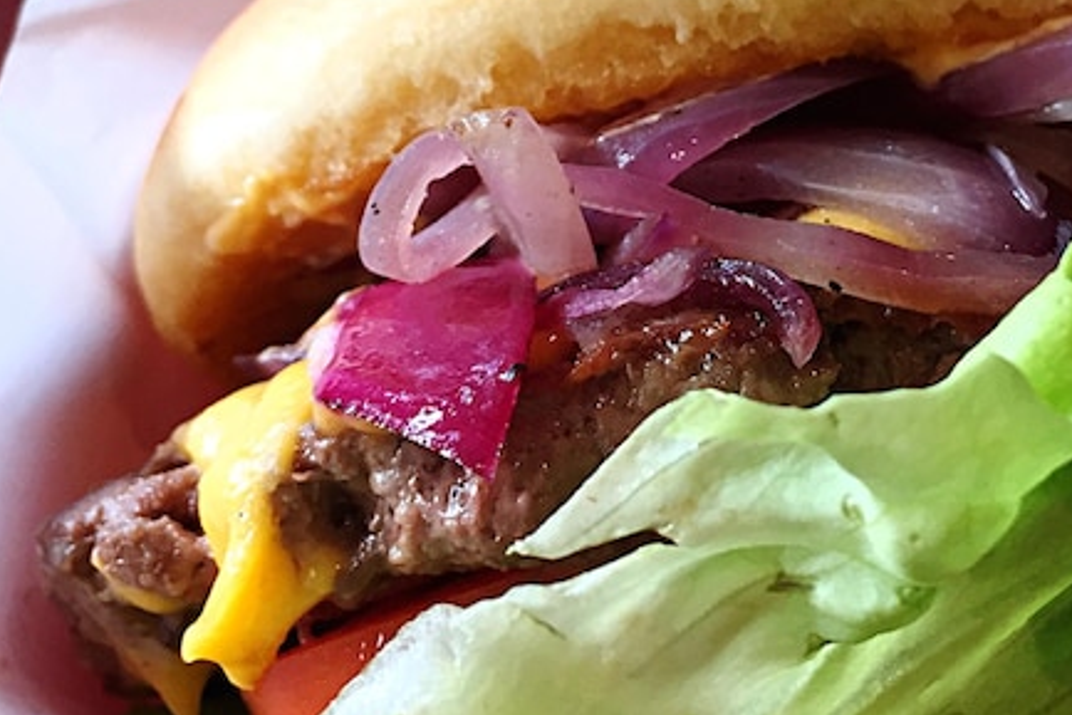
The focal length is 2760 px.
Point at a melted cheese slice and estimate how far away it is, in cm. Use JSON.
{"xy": [251, 525], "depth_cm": 25.7}
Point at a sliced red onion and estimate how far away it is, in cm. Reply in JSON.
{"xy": [828, 251], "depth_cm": 25.8}
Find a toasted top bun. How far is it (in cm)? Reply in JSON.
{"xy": [605, 21], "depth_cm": 26.9}
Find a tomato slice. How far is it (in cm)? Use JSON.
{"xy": [345, 659], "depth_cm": 25.8}
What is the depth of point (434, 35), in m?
0.273
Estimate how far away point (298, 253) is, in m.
0.293
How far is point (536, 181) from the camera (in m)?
0.263
